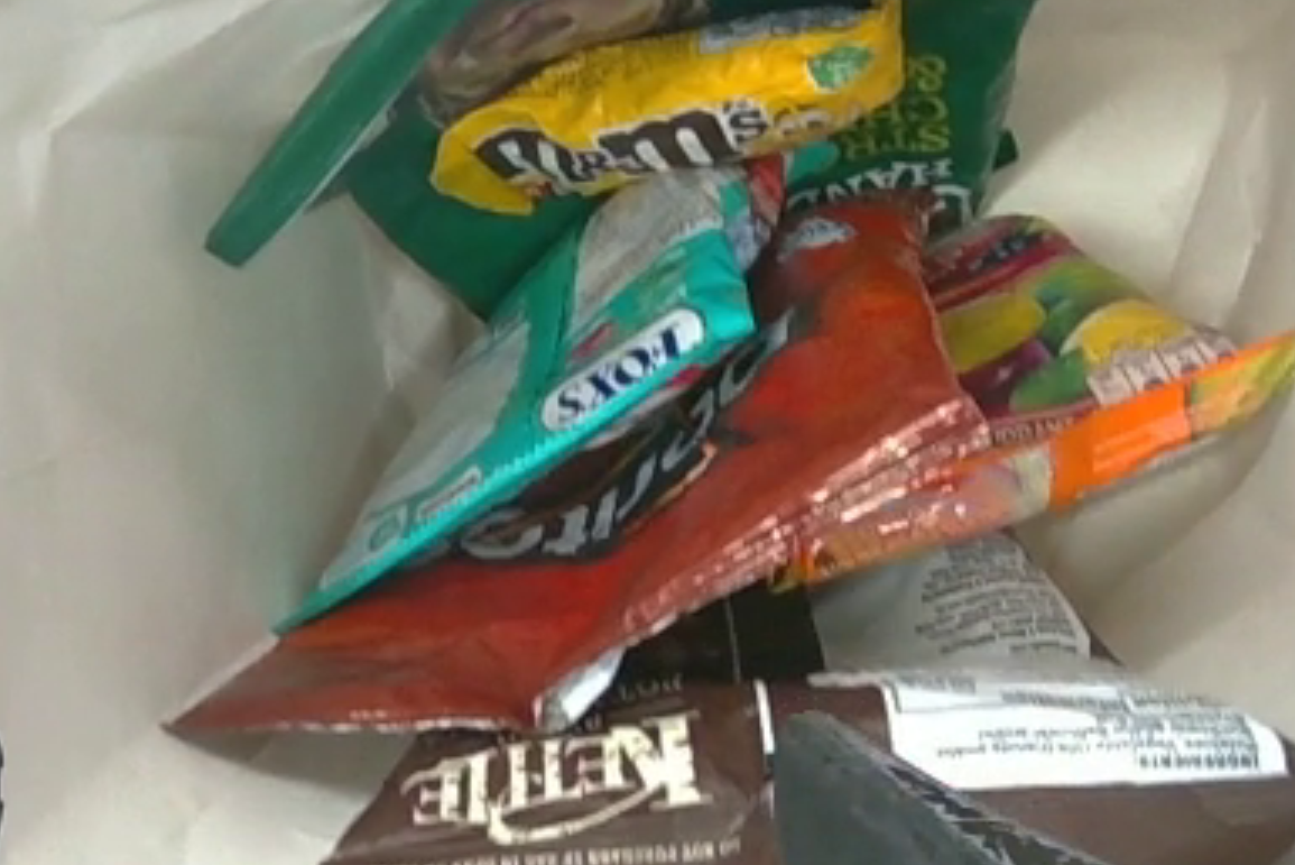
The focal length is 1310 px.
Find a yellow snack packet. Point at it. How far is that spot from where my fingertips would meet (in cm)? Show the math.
Where the fingertips would meet: at (381, 744), depth ≈ 14.8 cm
Yellow snack packet: at (748, 89), depth ≈ 31.8 cm
Ahead = object depth - fingertip depth = 31.8 - 14.8 = 17.0 cm
Right of the fingertips ≈ 8.0 cm
Down from the fingertips ≈ -13.0 cm
Distance = √(ahead² + right² + down²) = √(17.0² + 8.0² + (-13.0)²) = 22.8 cm
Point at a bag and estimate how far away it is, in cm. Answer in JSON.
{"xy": [1263, 106], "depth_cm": 35.3}
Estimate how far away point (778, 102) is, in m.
0.321
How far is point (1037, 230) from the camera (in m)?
0.359
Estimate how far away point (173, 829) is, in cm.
25.4
